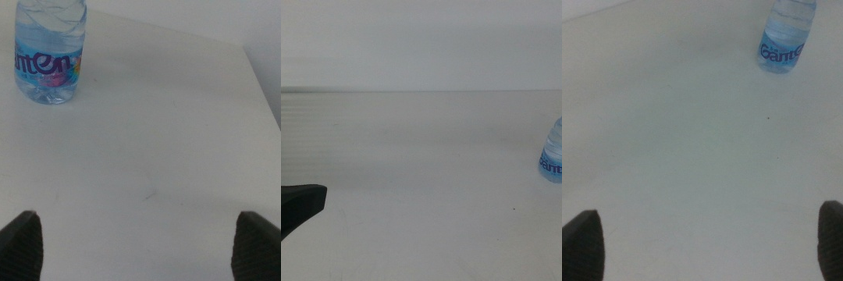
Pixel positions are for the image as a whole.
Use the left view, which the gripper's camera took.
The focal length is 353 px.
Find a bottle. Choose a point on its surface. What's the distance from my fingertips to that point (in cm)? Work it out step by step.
Where the fingertips would meet: pixel (141, 233), depth ~ 11.9 cm
Bottle: pixel (51, 54), depth ~ 33.7 cm
Ahead = object depth - fingertip depth = 33.7 - 11.9 = 21.8 cm
Right of the fingertips ~ -7.4 cm
Down from the fingertips ~ -11.3 cm
Total distance = sqrt(ahead**2 + right**2 + down**2) = sqrt(21.8**2 + (-7.4)**2 + (-11.3)**2) = 25.6 cm
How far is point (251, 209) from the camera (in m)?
0.32
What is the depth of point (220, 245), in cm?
28.6
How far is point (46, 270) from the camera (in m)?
0.24
